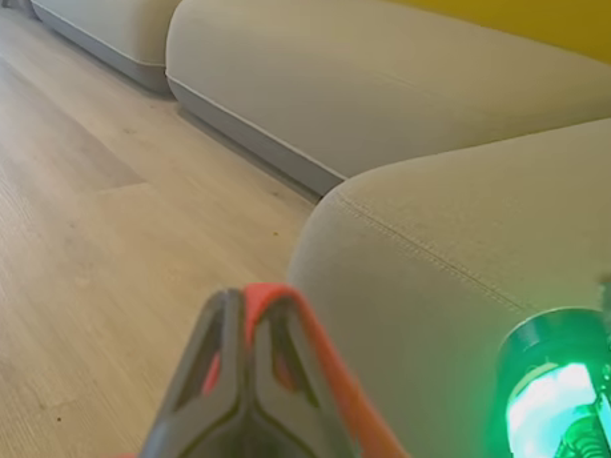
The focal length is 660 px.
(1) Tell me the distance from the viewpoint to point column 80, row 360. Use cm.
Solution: roughly 94.3 cm
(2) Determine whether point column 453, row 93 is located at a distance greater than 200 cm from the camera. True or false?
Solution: false
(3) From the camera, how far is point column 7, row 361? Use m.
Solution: roughly 0.925 m
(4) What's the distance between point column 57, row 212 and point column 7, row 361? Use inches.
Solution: roughly 19.0 in
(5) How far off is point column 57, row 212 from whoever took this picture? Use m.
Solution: roughly 1.339 m
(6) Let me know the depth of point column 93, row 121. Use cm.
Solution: roughly 183.6 cm
